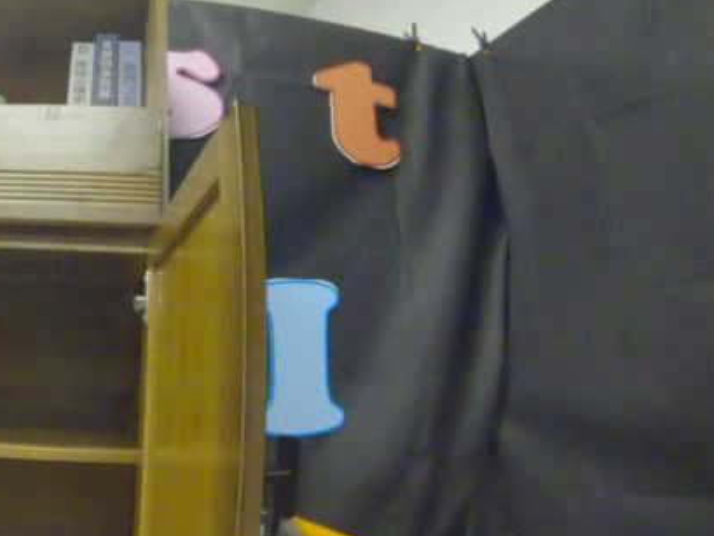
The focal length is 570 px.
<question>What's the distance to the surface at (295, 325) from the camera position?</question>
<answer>0.921 m.</answer>
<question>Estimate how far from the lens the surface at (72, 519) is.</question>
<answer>0.691 m.</answer>
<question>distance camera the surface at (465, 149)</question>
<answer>1.184 m.</answer>
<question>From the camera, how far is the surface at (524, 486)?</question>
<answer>0.985 m.</answer>
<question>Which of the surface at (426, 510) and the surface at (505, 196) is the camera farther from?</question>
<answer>The surface at (505, 196).</answer>
